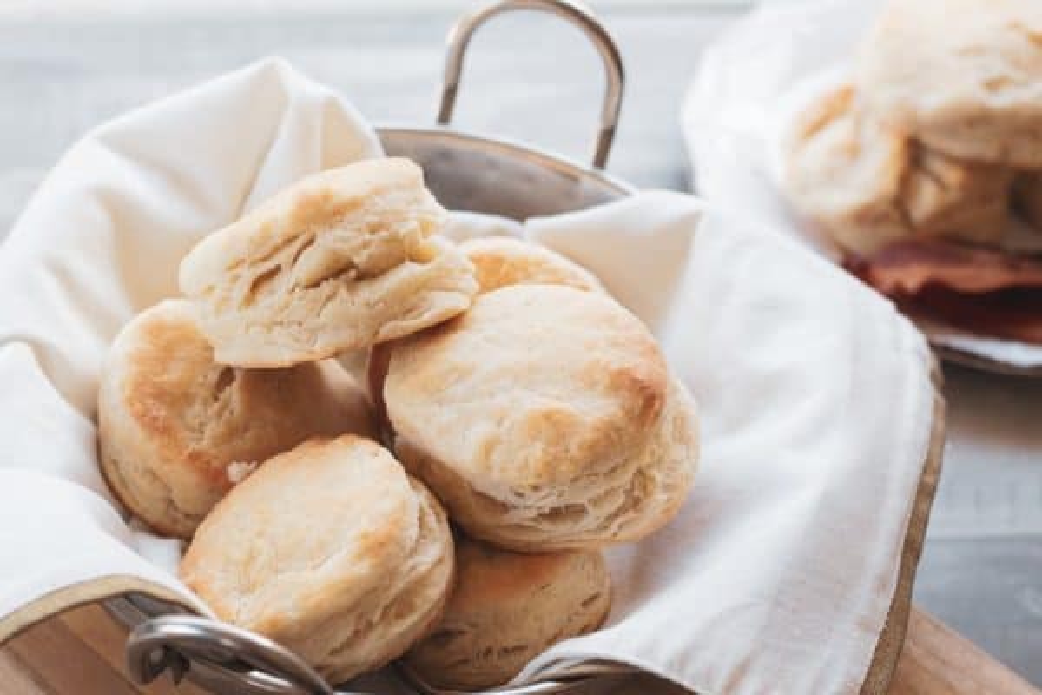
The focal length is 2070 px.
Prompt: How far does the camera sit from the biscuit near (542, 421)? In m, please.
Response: 0.452 m

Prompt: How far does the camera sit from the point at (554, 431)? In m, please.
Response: 0.451 m

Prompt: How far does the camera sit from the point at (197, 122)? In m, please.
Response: 0.576 m

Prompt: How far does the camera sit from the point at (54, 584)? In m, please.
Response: 0.429 m

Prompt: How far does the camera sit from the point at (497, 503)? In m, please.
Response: 0.464 m

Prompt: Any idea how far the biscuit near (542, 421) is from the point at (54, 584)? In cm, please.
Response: 10.9 cm

